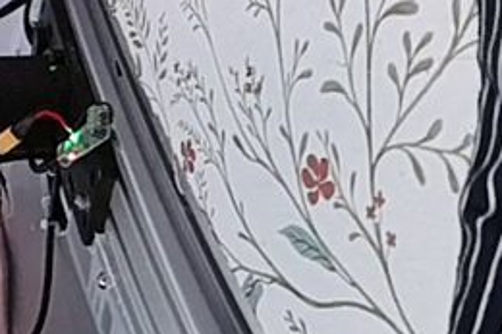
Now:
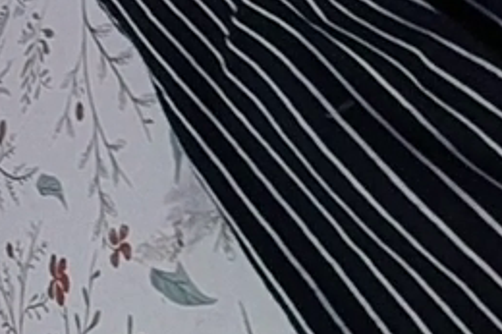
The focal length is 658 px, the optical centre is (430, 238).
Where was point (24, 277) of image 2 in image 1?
out of view
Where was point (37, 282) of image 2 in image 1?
out of view
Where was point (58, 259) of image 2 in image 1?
out of view
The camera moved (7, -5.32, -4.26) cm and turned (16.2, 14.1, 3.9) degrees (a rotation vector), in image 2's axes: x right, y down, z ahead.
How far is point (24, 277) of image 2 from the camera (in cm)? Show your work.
Same point in image 1: out of view, so can't triangulate
Depth: about 23.8 cm
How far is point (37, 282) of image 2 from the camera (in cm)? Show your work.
Same point in image 1: out of view, so can't triangulate
Depth: about 23.1 cm
